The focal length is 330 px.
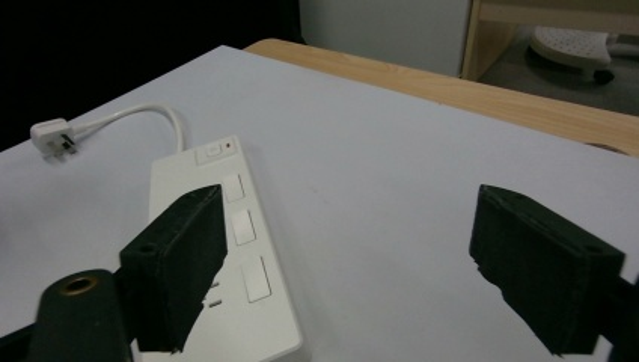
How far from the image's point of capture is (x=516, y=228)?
0.254 feet

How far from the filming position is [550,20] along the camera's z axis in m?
1.088

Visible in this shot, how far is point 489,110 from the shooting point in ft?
1.173

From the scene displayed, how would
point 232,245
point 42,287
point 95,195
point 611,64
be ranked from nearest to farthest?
point 232,245
point 42,287
point 95,195
point 611,64

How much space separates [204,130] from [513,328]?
0.341 meters

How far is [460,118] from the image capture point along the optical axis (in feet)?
1.064

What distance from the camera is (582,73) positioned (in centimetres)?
141.9

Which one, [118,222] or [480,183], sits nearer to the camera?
[480,183]

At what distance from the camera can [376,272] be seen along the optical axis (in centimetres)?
21.8

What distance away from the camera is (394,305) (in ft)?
0.655

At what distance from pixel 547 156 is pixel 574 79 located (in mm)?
1506

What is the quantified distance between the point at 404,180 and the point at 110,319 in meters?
0.247

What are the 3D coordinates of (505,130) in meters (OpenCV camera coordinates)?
(0.173, -0.047, 0.303)

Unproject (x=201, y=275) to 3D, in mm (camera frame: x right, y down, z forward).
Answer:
(-30, 24, 84)

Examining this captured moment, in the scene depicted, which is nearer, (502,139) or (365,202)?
(365,202)

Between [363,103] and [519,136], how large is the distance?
0.518ft

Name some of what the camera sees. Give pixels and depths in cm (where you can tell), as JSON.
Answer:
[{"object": "strip", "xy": [228, 243]}, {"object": "plug", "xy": [53, 136], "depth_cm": 36.7}]

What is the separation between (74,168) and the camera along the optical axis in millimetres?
361
